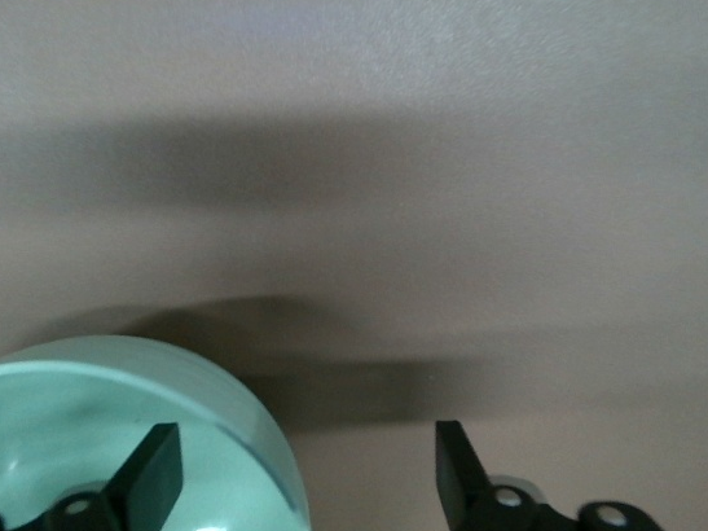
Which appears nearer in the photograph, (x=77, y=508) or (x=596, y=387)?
(x=77, y=508)

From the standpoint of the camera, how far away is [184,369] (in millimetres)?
146

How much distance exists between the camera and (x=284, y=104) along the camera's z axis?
0.157 metres

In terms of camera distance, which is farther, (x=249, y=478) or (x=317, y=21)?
(x=249, y=478)

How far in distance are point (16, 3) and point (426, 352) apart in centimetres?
17.6

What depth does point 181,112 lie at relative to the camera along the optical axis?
0.158 m

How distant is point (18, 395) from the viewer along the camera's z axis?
17.2cm

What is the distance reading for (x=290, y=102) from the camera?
15.7 centimetres

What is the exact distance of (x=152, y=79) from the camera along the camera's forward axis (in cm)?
15.5

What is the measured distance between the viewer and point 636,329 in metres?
0.182

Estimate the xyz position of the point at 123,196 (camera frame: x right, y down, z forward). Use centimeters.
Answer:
(-7.8, -2.3, 16.7)

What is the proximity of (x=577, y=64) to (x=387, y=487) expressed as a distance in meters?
0.170

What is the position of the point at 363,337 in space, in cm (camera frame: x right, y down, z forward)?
(0.3, 2.6, 18.3)

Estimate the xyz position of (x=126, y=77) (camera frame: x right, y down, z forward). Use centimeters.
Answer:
(-7.2, -6.0, 15.4)

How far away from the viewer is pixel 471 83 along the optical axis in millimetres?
155

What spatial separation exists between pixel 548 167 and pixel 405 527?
0.155m

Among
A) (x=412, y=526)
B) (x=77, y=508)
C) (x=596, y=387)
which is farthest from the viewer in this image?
(x=412, y=526)

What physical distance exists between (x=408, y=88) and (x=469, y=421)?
12.5 cm

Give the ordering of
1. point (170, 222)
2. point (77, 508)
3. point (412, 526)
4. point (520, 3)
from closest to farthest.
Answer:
1. point (77, 508)
2. point (520, 3)
3. point (170, 222)
4. point (412, 526)

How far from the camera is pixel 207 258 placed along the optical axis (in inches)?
6.84

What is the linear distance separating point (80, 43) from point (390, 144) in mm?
102

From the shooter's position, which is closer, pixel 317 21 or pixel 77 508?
pixel 77 508

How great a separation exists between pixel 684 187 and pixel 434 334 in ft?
0.316
